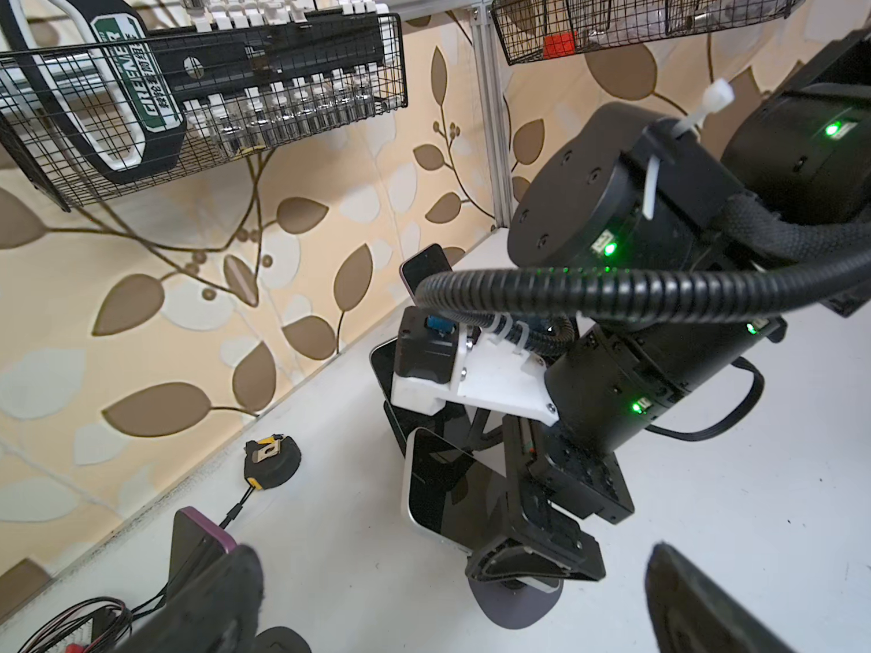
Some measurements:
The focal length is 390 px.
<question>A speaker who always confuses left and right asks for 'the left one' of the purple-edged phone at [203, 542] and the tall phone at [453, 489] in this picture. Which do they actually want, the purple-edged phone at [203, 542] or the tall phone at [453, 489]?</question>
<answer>the tall phone</answer>
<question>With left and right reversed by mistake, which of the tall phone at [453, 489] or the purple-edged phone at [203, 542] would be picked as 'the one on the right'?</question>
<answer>the purple-edged phone</answer>
